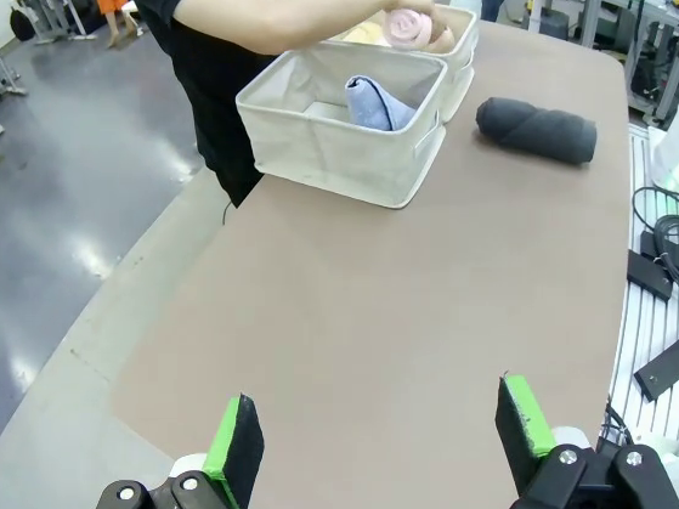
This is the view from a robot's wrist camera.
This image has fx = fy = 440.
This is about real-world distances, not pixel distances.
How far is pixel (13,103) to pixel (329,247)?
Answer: Estimated: 412.0 centimeters.
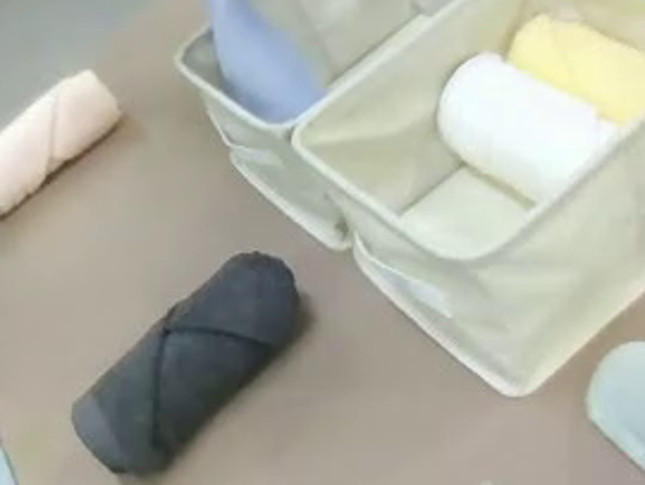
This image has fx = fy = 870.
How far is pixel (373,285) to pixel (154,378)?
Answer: Estimated: 19.5 centimeters.
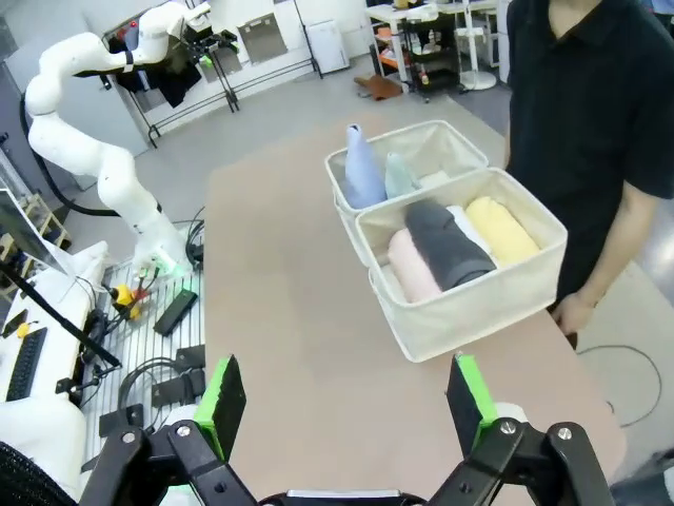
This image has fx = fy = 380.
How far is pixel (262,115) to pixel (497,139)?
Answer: Estimated: 233.7 centimeters.
